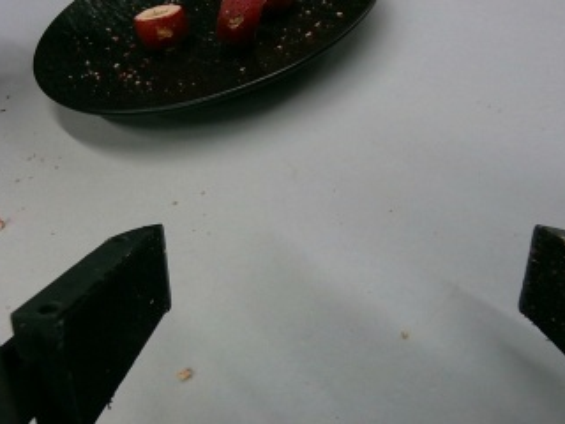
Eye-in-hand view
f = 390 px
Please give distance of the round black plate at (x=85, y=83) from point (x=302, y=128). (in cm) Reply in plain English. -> Roughly 11.9 centimetres in a straight line.
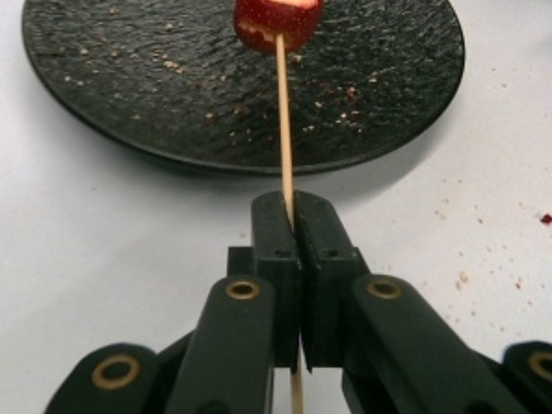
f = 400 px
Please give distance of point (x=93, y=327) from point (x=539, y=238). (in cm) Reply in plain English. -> Roughly 17.4 centimetres in a straight line.
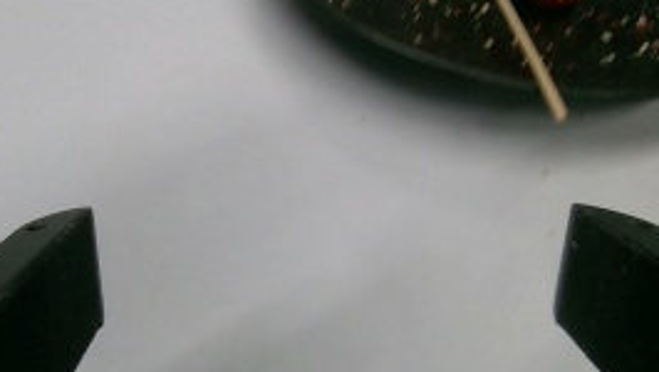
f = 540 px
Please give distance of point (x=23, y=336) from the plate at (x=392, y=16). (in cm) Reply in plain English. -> Roughly 16.8 centimetres in a straight line.
